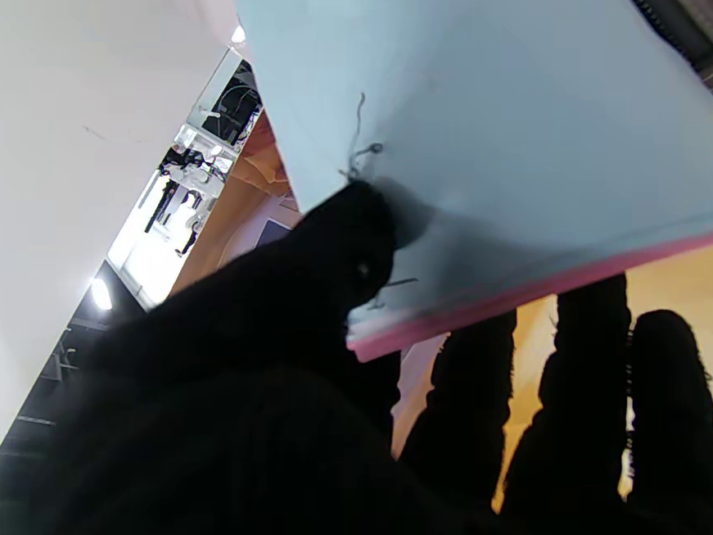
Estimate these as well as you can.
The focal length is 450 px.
Looking at point (69, 252) and point (469, 163), what sits nearer the lens is point (469, 163).
Judging by eye, point (51, 351) is 48.7 in from the camera.
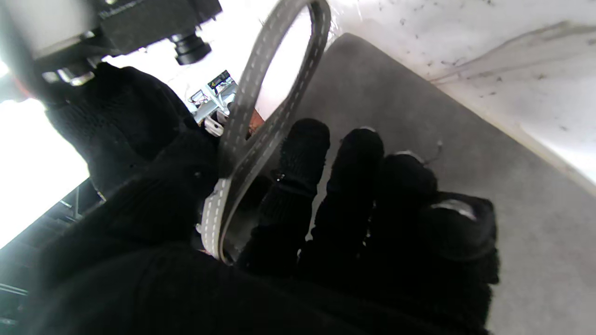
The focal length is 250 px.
Looking at point (585, 128) and point (437, 87), what sits nearer the lens is point (585, 128).
Judging by eye, point (412, 51) is 6.8 in from the camera.
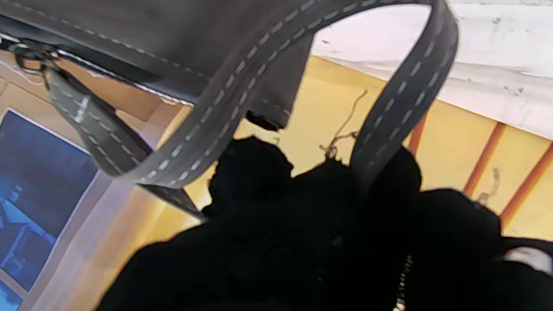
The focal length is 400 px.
Looking at point (510, 99) and point (363, 63), what sits nearer the lens is point (510, 99).
Judging by eye, point (94, 292) is 20.5 in from the camera.
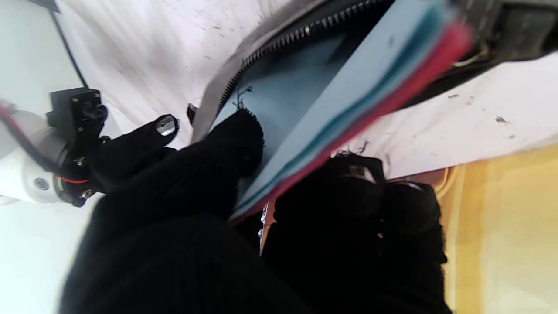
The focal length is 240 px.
Looking at point (232, 15) and point (29, 291), what sits nearer the lens is point (232, 15).
Judging by eye, point (133, 37) is 12.3 in from the camera.
